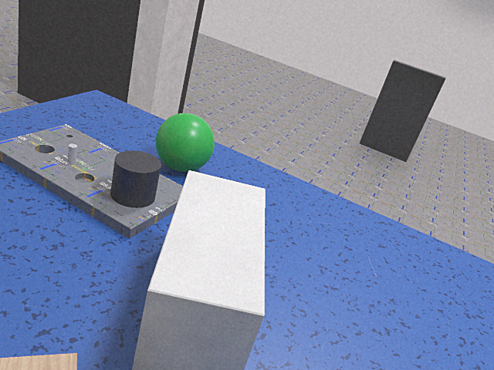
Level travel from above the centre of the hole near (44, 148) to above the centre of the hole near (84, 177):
6.6 centimetres
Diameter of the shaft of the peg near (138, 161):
4.2 centimetres
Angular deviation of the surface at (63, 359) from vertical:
90 degrees
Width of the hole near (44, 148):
1.9 centimetres
